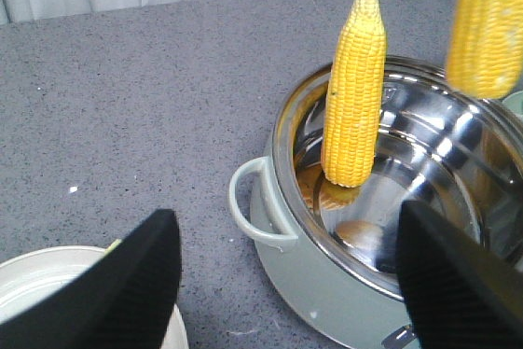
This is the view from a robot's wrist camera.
Of the two upright gridlines in a rule-of-thirds overlay, which one, right or left, is more distant from the white plate at (32, 276)?
A. right B. left
A
If the robot was trying to centre the white plate at (32, 276), did its aim overshoot to the left?
A. no B. yes
A
